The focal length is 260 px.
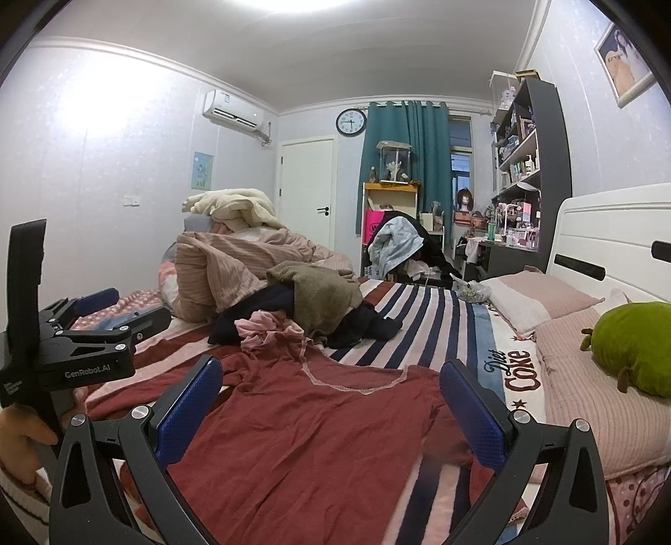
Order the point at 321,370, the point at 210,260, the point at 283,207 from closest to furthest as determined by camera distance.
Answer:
the point at 321,370 → the point at 210,260 → the point at 283,207

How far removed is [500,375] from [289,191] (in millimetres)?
3559

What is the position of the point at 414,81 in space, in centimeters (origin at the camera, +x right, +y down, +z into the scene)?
(100.3, -237.4, 219.9)

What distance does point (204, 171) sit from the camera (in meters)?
2.42

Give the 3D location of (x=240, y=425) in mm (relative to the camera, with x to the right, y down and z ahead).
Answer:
(-143, 228, 356)

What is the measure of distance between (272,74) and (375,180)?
73.03 inches

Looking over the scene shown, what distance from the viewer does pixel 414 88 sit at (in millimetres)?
2340

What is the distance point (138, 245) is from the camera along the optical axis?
6.101 ft

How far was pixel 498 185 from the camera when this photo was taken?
2.13 metres

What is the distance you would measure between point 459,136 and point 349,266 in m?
2.63

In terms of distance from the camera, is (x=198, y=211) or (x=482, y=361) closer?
(x=482, y=361)

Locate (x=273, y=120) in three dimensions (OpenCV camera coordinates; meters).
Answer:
(-0.833, -2.464, 3.250)

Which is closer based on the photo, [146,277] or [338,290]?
[338,290]

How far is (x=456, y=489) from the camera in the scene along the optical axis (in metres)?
0.24

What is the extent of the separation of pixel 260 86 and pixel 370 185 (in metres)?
1.96

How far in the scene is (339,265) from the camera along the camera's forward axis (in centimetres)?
127.3

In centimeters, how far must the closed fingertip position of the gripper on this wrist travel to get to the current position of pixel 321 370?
46.2

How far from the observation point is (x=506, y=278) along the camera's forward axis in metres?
1.15

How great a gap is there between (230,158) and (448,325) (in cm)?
301.5

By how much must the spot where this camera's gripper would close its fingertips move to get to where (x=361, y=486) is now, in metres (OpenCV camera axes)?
(0.041, 0.226, 0.130)

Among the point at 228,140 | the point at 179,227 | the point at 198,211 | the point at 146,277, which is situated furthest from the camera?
the point at 228,140

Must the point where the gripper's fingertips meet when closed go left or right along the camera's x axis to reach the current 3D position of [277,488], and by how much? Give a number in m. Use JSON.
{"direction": "left", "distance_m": 0.067}

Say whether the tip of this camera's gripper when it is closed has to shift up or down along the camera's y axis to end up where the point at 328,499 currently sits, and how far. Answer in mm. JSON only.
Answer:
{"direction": "down", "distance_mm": 229}

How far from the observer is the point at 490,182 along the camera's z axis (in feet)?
8.07

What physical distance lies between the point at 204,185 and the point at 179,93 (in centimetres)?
112.6

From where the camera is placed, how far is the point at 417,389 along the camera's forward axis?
18.91 inches

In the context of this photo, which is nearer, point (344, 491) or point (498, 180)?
point (344, 491)
